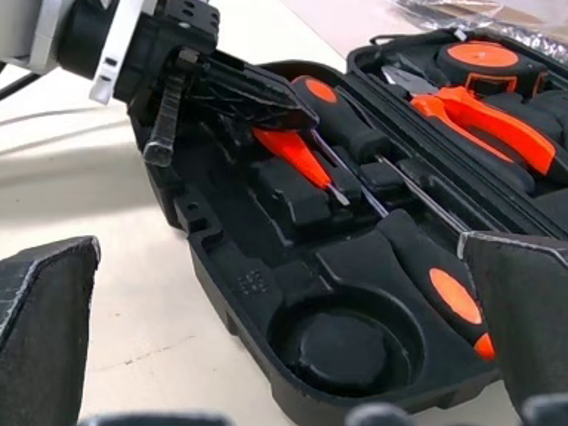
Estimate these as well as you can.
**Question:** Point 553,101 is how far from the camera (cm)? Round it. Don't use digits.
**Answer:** thirty-seven centimetres

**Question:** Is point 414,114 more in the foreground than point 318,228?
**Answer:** no

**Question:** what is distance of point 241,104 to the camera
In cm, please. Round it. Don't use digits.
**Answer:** thirty-one centimetres

